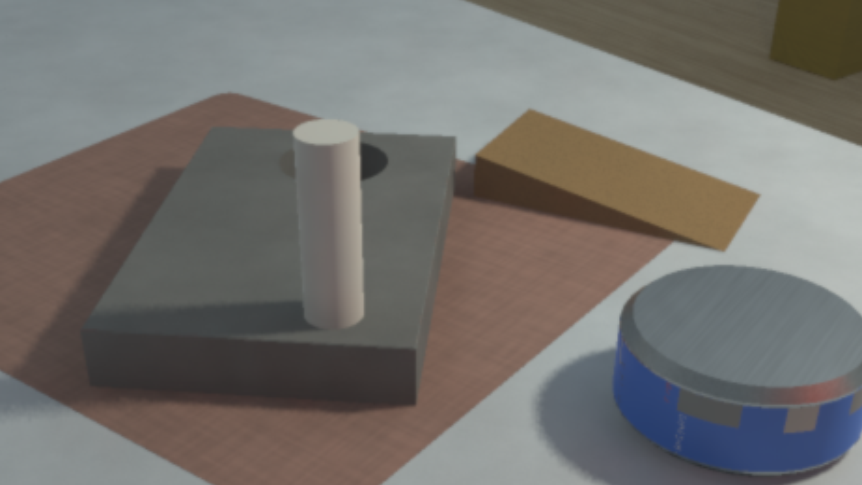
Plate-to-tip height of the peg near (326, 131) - 6.8cm
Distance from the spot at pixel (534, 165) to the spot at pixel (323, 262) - 17.9cm
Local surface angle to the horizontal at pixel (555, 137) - 10°
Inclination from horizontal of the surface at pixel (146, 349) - 90°
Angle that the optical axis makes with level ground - 28°
